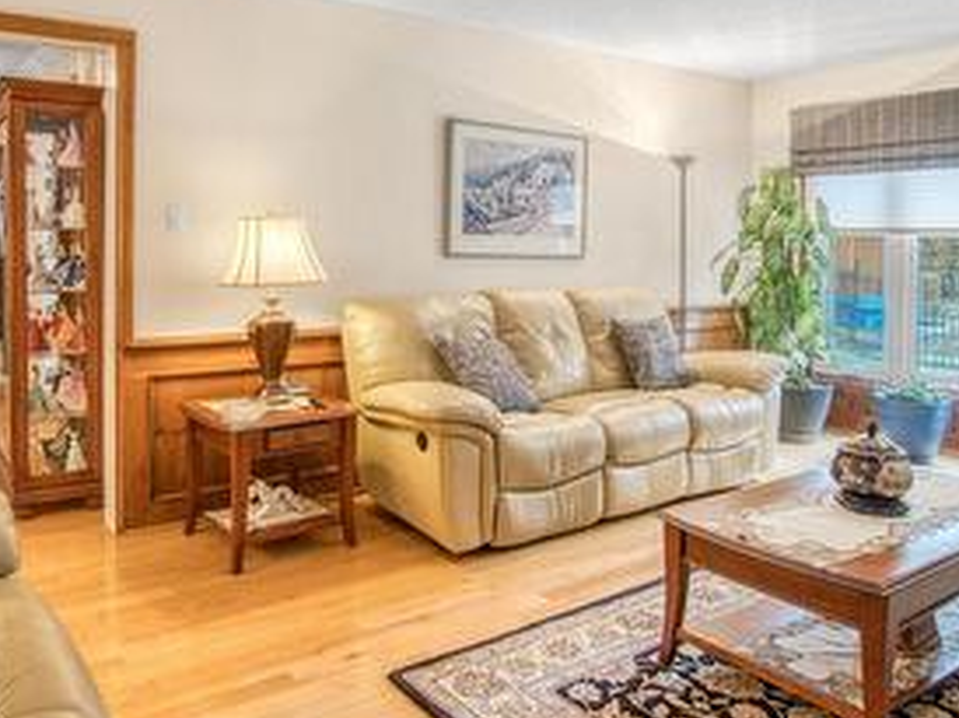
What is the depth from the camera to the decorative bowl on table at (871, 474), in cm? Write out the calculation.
Edge pixels: (873, 420), (873, 515)
Actual size across the line of sight ≈ 27.0 cm
Size in pixels = 515 - 420 = 95 px
Focal length ≈ 810 px
Distance from the camera = focal length × actual size / size in pixels = 810 × 27.0 / 95 = 230.2 cm
